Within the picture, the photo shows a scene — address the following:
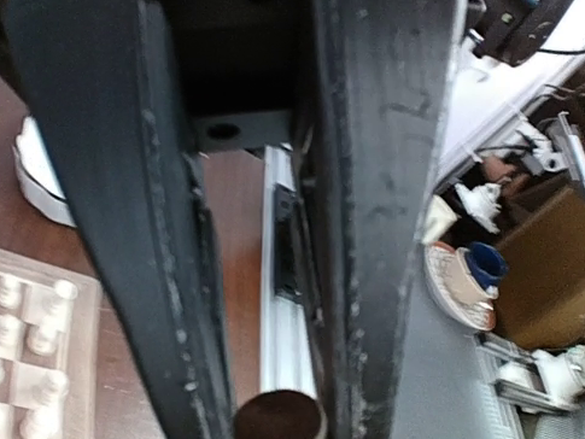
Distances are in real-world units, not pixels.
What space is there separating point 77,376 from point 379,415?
0.260 meters

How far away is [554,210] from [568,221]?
147mm

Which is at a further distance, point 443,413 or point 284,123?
point 443,413

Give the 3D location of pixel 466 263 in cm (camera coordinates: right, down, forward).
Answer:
(32.2, 8.2, 70.6)

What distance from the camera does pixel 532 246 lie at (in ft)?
8.277

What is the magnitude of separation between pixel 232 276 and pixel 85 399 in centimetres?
22.5

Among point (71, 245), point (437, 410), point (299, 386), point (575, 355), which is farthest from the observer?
point (575, 355)

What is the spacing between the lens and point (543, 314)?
2.261m

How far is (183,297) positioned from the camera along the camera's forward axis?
46mm

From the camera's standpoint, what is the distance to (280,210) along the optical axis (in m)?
0.573

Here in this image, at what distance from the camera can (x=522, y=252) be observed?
8.419 ft

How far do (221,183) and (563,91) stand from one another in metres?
0.593

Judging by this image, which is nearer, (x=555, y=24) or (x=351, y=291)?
(x=351, y=291)

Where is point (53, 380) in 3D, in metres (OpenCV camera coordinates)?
(-0.158, 0.108, 0.224)

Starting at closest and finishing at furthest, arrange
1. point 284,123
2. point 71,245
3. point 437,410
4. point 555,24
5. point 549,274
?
point 284,123 < point 555,24 < point 71,245 < point 437,410 < point 549,274

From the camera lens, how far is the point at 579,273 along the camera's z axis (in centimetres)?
216.8

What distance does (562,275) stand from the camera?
88.97 inches

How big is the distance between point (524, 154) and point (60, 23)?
0.810 meters

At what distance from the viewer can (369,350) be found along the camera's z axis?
4.8 cm

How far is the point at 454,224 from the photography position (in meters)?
1.207

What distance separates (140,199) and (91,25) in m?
0.022

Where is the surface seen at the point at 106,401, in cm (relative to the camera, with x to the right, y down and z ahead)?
(-13.9, 13.7, 26.3)
